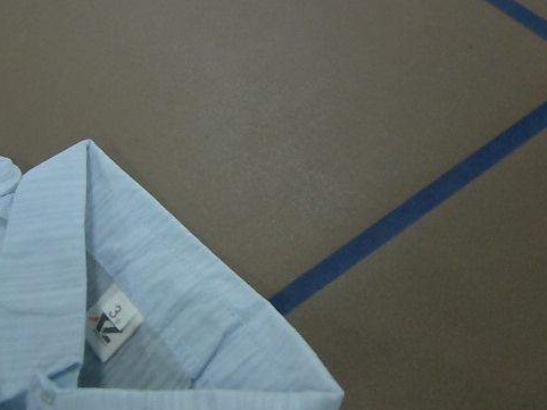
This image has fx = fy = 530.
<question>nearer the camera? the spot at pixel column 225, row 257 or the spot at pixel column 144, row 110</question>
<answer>The spot at pixel column 225, row 257.</answer>
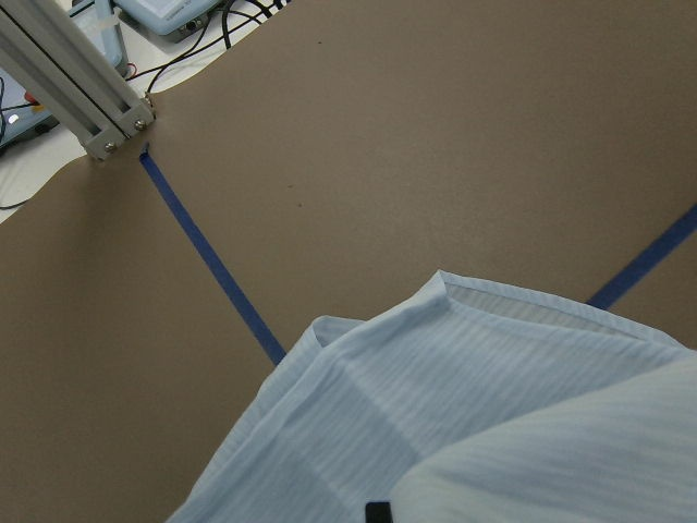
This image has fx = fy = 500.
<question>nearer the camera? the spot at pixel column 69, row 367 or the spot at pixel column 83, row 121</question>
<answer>The spot at pixel column 69, row 367.</answer>
